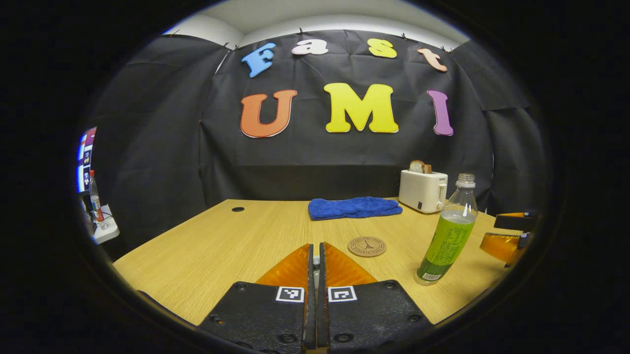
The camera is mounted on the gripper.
| pixel 348,294 observed depth | 6.1 centimeters |
| depth of pixel 432,221 | 39.0 centimeters |
| Distance (pixel 332,263, pixel 339,175) | 61.7 centimeters |
| pixel 315,68 depth (from camera) | 68.1 centimeters |
| pixel 339,175 camera distance | 70.7 centimeters |
| pixel 315,68 to pixel 414,80 straight line | 57.5 centimeters |
| sensor-to-pixel 332,263 distance | 10.6 centimeters |
| depth reading for pixel 414,80 | 57.2 centimeters |
